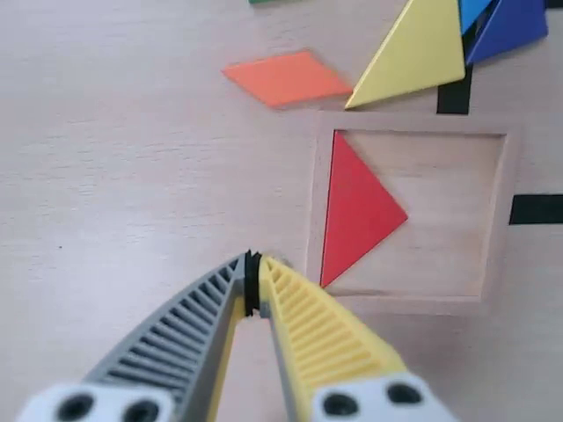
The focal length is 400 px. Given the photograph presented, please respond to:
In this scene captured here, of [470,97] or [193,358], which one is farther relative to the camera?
[470,97]

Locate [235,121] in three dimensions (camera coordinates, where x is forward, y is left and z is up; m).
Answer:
(0.230, 0.021, 0.048)

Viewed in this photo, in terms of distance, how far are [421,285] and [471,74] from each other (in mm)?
127

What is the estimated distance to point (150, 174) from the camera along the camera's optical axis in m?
0.238

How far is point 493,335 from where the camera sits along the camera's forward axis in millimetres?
263

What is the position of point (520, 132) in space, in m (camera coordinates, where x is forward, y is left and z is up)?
(0.230, -0.142, 0.042)

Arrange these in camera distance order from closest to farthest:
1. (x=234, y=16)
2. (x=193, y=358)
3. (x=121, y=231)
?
1. (x=193, y=358)
2. (x=234, y=16)
3. (x=121, y=231)

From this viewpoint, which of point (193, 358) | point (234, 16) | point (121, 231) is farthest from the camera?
point (121, 231)

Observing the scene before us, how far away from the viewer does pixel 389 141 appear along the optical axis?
0.230m

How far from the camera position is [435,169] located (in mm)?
234

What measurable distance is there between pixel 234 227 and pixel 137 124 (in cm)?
8.2

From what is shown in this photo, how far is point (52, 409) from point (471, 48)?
23.7 cm

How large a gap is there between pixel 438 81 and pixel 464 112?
0.024m

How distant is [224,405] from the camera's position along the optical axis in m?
0.276

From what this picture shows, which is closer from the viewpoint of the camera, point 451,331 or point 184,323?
point 184,323

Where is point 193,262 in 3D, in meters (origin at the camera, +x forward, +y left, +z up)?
(0.250, 0.049, -0.035)

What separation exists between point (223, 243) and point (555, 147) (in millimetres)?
204

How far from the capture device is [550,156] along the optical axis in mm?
235

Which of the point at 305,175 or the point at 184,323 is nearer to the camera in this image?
the point at 184,323

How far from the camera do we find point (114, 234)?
24.7 centimetres

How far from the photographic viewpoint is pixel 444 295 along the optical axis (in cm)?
25.5

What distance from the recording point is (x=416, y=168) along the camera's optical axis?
0.234 m

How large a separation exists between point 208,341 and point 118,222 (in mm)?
176
